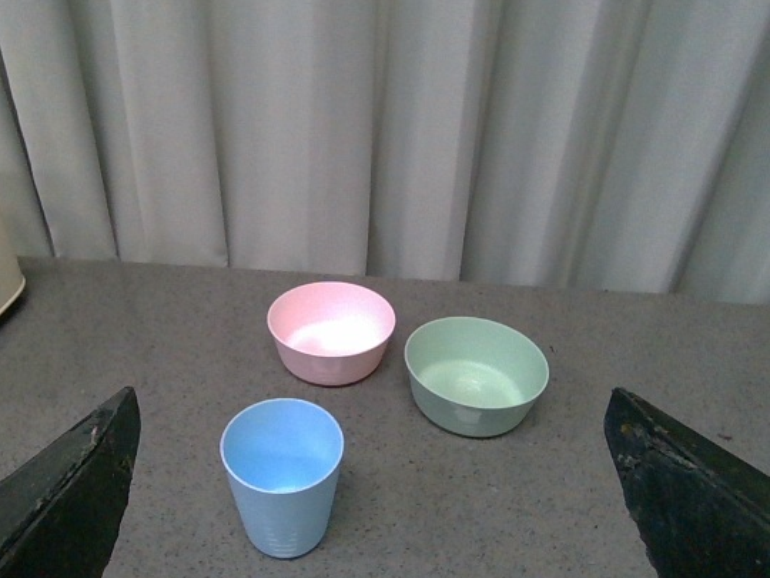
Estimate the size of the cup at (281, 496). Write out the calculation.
Real size ≈ 10.1 cm
Opposite edges: (281, 398), (281, 557)
Apparent size = 557 - 398 = 159 px
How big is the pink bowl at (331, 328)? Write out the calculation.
Real size ≈ 11.3 cm
Opposite edges: (271, 333), (391, 333)
Apparent size = 391 - 271 = 120 px
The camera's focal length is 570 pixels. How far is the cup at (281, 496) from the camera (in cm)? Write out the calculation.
Distance from the camera = focal length × real size / apparent size = 570 × 10.1 / 159 = 36.2 cm
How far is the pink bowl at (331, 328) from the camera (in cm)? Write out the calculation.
Distance from the camera = focal length × real size / apparent size = 570 × 11.3 / 120 = 53.7 cm
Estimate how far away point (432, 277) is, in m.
0.69
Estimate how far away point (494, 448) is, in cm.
45.5
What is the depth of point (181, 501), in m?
0.41
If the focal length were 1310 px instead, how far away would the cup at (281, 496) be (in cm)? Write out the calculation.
Distance from the camera = focal length × real size / apparent size = 1310 × 10.1 / 159 = 83.2 cm
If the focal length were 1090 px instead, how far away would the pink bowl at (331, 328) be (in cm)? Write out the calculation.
Distance from the camera = focal length × real size / apparent size = 1090 × 11.3 / 120 = 102.6 cm
